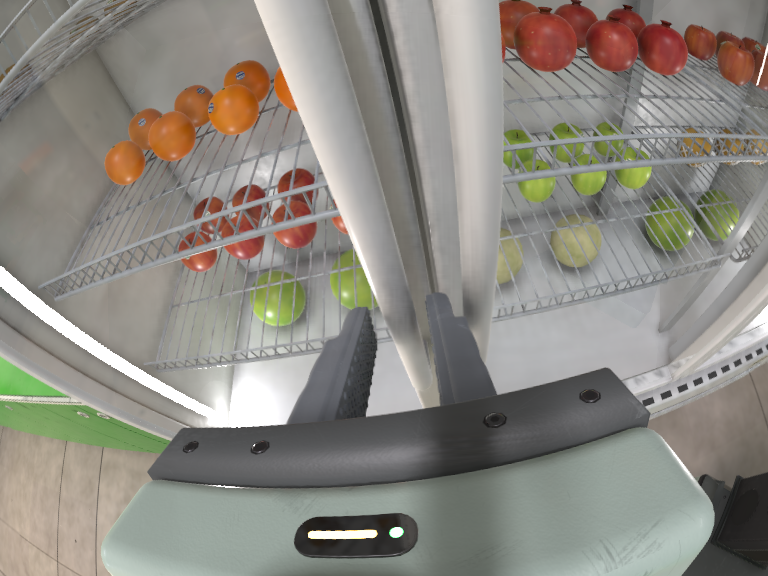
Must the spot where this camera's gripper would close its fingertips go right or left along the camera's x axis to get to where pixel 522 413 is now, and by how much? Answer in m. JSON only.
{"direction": "right", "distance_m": 0.018}

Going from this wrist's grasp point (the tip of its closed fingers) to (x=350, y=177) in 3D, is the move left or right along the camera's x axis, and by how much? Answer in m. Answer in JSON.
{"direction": "left", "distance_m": 0.018}

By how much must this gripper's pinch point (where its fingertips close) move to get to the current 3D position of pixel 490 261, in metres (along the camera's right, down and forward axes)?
(0.033, -0.028, -0.050)

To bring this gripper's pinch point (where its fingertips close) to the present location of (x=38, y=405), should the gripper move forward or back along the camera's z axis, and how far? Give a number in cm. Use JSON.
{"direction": "forward", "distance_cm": 54.6}

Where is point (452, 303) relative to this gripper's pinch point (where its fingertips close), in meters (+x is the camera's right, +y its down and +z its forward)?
(0.038, -0.007, 0.054)

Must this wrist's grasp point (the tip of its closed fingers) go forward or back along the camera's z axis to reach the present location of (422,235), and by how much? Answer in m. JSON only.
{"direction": "forward", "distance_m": 0.061}

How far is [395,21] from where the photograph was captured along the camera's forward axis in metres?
0.095

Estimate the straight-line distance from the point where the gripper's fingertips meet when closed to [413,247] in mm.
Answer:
40

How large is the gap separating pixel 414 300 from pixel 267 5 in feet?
0.638

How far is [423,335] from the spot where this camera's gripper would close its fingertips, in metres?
0.094

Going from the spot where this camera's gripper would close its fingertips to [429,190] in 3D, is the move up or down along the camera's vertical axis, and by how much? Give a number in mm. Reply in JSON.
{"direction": "up", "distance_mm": 63}

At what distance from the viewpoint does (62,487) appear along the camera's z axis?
1.208 m

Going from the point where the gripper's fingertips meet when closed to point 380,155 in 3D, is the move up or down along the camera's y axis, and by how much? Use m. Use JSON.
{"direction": "up", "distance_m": 0.073}

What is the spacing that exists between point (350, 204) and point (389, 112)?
0.160 feet

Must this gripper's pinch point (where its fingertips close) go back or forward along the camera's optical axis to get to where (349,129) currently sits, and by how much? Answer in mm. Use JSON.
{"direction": "back", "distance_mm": 99}

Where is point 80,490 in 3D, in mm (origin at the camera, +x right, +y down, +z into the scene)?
(-1679, 1120, 1192)

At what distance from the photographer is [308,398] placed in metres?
0.106

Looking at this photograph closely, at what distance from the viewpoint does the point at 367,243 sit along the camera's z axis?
120mm

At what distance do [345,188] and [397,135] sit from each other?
5.2 centimetres

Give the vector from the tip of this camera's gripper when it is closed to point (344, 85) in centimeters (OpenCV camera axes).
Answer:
(-1.9, -6.8, -10.8)
